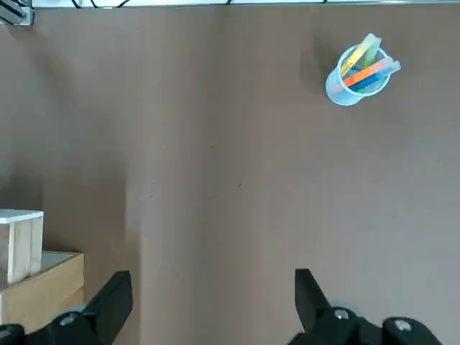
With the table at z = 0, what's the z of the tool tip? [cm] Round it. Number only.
44
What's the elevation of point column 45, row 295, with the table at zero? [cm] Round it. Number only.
11
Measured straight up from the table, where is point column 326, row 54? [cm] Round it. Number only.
0
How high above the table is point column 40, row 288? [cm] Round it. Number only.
13
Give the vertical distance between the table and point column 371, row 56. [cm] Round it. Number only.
9
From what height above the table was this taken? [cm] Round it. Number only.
59
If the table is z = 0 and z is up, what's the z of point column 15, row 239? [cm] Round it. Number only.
17
